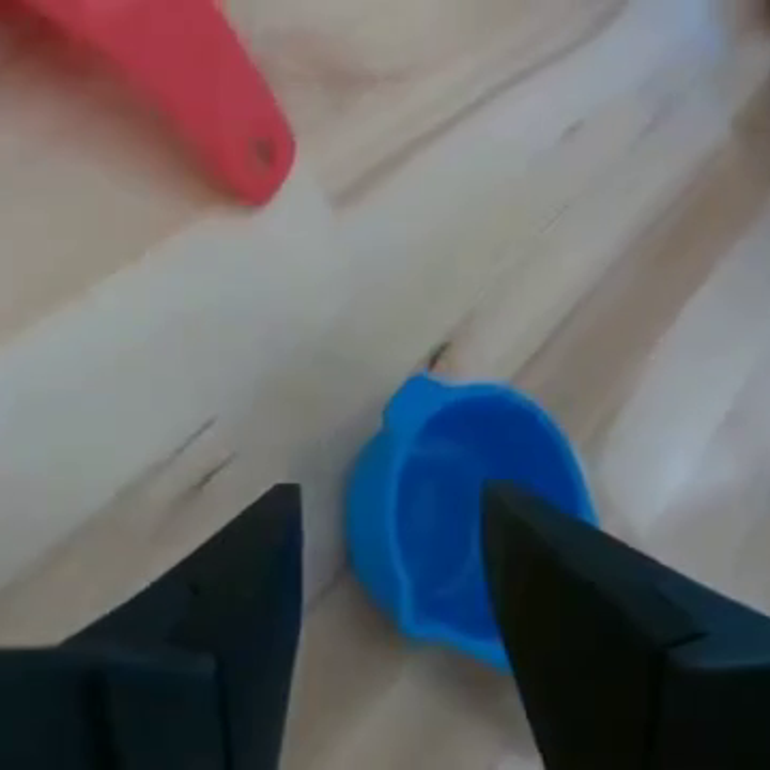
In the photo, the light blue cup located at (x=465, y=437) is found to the right of the gripper.
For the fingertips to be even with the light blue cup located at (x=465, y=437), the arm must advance 3 in.
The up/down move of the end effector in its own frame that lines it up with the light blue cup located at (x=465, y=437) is 1 in down.
